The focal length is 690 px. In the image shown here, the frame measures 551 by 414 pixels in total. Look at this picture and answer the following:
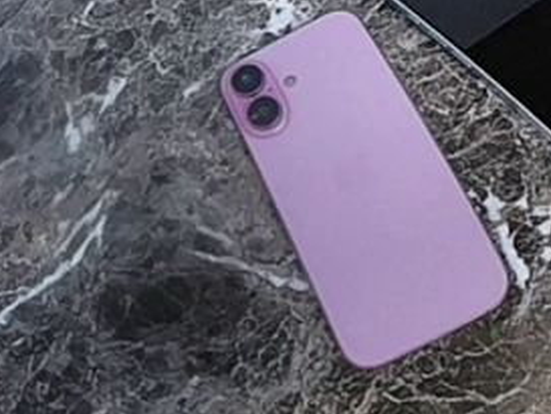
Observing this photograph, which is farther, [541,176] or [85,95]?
[85,95]

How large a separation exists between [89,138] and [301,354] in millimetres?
145

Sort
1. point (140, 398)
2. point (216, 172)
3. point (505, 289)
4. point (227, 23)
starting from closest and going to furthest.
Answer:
1. point (505, 289)
2. point (140, 398)
3. point (216, 172)
4. point (227, 23)

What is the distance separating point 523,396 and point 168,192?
0.172 metres

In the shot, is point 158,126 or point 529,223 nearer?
point 529,223

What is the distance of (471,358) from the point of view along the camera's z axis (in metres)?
0.254

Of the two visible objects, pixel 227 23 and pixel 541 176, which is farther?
pixel 227 23

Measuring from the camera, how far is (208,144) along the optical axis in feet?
1.004

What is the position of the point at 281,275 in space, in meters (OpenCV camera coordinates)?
(0.003, 0.028, 0.281)

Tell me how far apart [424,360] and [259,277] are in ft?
0.247

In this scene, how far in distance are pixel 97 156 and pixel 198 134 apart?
51 millimetres

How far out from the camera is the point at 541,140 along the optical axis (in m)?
0.271

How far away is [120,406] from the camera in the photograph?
0.921 ft

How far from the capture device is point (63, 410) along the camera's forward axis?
0.937 feet

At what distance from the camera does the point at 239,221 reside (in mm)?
292

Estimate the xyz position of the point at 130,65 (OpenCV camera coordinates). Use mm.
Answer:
(-70, -69, 329)

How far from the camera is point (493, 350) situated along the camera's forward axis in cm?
25.3

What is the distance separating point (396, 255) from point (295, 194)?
48mm

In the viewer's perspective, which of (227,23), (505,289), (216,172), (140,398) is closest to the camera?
(505,289)

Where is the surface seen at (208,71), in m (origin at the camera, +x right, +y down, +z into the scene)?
(-0.030, -0.063, 0.317)

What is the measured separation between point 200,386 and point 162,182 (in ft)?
0.302

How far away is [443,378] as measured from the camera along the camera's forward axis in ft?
0.835

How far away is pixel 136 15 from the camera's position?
1.105 ft
